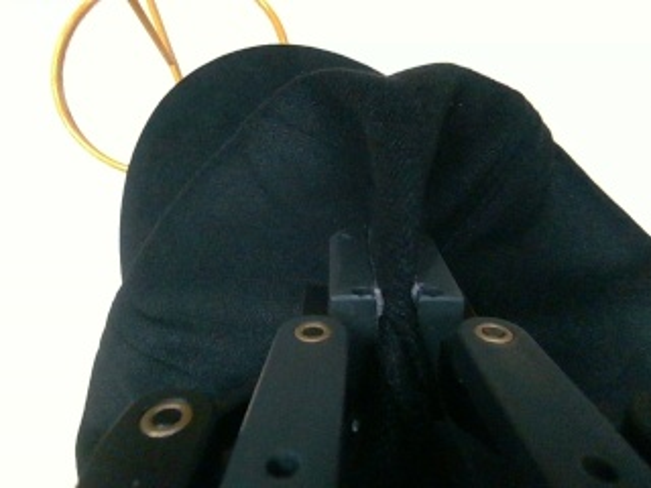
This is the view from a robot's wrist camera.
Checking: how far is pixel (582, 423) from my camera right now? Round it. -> approx. 5 cm
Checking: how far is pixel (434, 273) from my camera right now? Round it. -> approx. 9 cm
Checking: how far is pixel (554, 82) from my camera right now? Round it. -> approx. 31 cm
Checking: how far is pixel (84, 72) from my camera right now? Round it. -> approx. 30 cm
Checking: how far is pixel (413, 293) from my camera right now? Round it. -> approx. 8 cm
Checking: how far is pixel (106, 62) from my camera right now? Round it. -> approx. 30 cm
